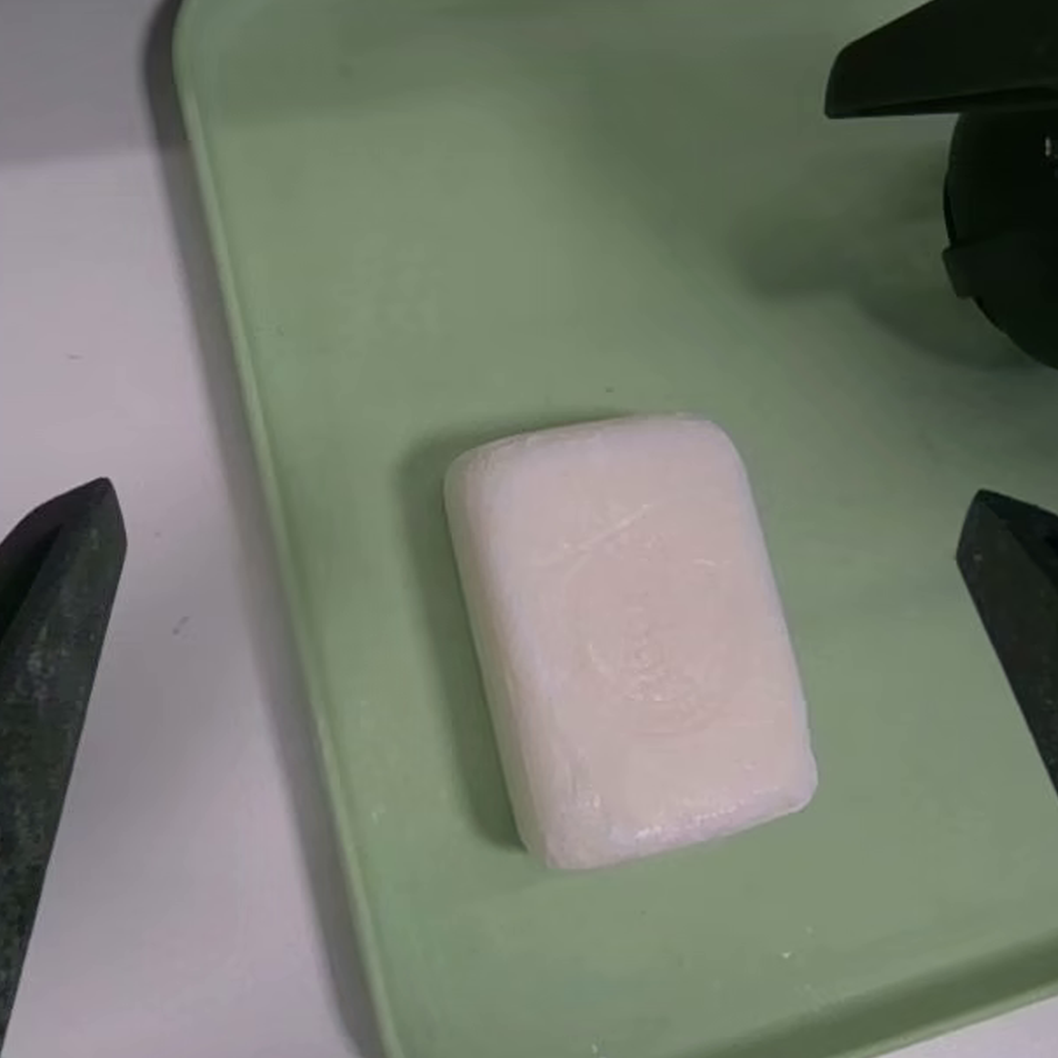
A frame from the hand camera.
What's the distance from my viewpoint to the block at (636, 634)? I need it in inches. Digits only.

8.7

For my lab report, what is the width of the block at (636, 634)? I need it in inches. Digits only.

2.5

